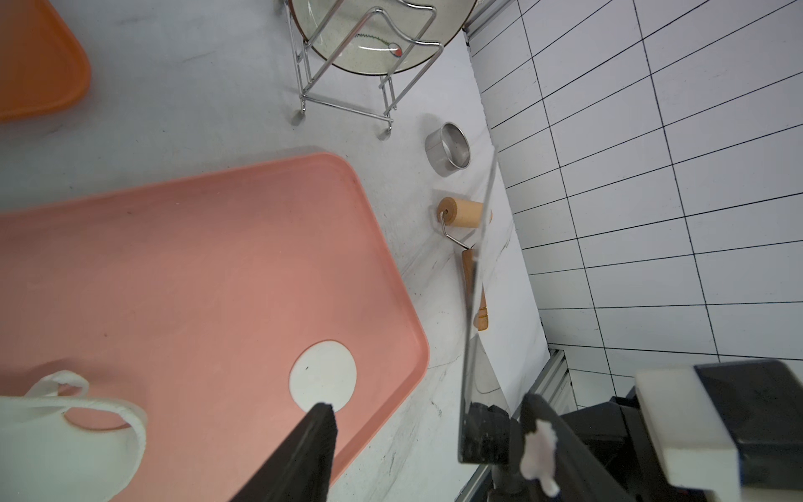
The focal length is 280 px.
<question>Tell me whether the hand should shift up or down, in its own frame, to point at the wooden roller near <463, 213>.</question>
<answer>Move the gripper down.</answer>
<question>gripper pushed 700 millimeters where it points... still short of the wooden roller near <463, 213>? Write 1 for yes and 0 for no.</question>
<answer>0</answer>
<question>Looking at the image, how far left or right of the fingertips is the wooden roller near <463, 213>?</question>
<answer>It's 79 millimeters to the right.</answer>
